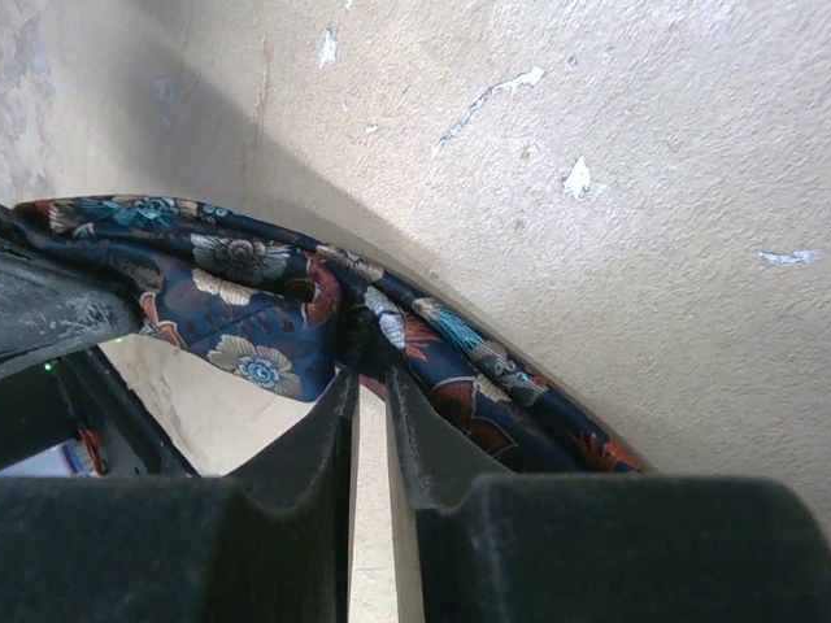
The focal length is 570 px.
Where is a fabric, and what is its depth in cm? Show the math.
Pixel: (277, 305)
Edge pixels: (15, 208), (608, 436)
Size in the image = sqrt((608 - 15)^2 + (436 - 208)^2) = 635 px
Actual size: about 15.4 cm
Depth = focal length * actual size / size in the image = 570 * 15.4 / 635 = 13.8 cm
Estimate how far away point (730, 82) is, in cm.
8.6
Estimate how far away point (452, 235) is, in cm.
13.2
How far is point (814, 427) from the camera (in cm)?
9.4
